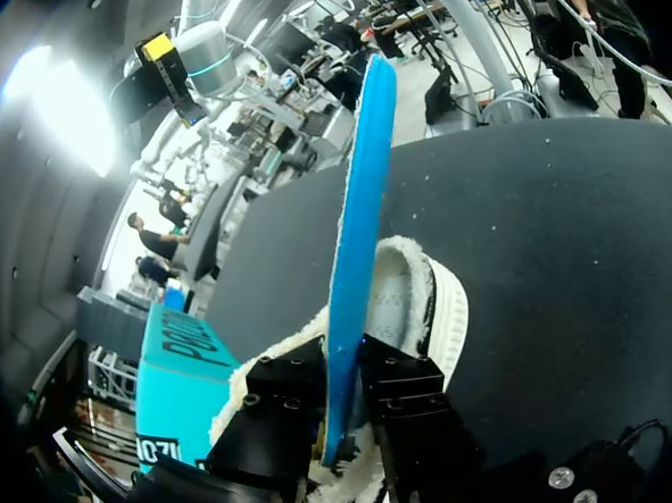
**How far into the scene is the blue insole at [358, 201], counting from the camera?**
It's roughly 3.2 in from the lens.

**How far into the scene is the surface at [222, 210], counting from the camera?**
It's roughly 45.2 in from the lens.

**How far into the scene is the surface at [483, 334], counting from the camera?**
It's roughly 4.9 in from the lens.

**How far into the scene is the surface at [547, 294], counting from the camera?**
It's roughly 4.0 in from the lens.

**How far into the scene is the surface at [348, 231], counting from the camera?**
It's roughly 3.3 in from the lens.

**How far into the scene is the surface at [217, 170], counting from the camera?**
It's roughly 137.2 in from the lens.

